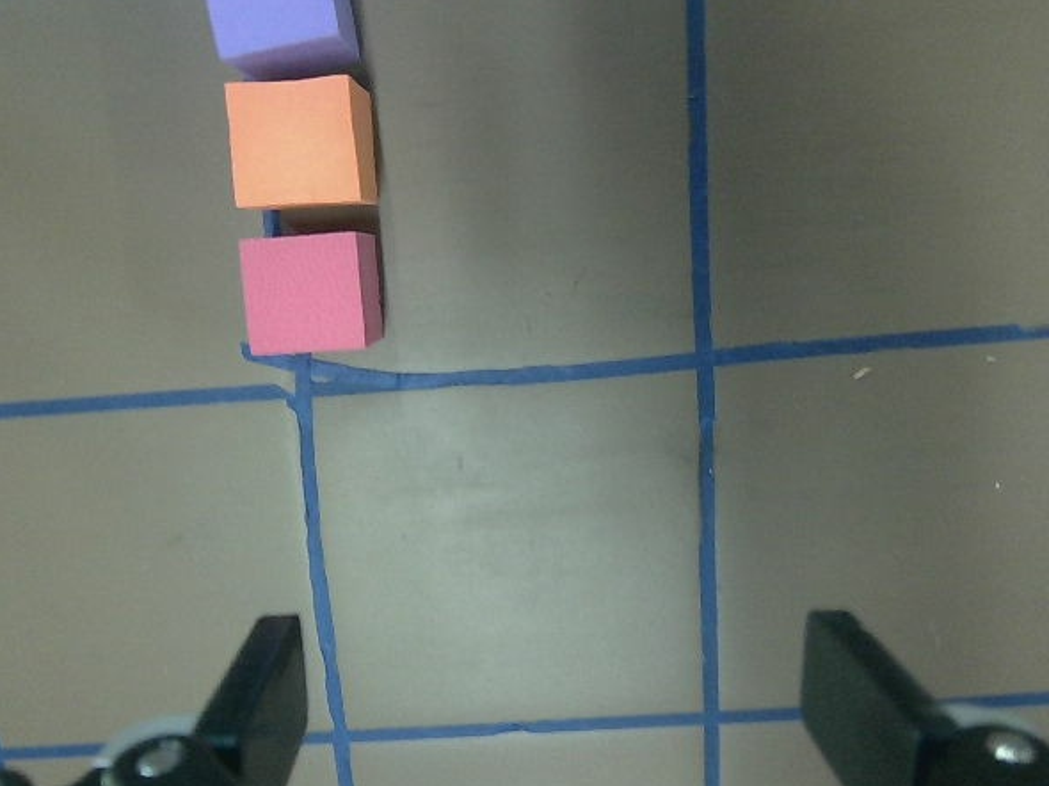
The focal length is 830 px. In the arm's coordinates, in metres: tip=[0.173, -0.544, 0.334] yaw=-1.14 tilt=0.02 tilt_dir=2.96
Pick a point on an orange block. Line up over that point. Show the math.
Orange block: pixel (299, 130)
Going straight down, the gripper lands at: (532, 362)
Offset right in the picture ≈ -0.116 m
Offset up in the picture ≈ 0.125 m
Picture right, in the arm's axes = (cos(yaw), sin(yaw)) = (cos(-1.14), sin(-1.14)) = (0.418, -0.909)
Picture up, in the arm's axes = (-sin(yaw), cos(yaw)) = (0.909, 0.418)
Move = offset right · picture right + offset up · picture up = -0.116 · (0.418, -0.909) + 0.125 · (0.909, 0.418) = (0.065, 0.158) m
New position = tip + move = (0.173, -0.544) + (0.065, 0.158) = (0.238, -0.386) m
Distance to move = √(0.065² + 0.158²) = 0.171 m
Lined up to begin with (within 0.02 m)? 0.171 ≥ 0.02, so no
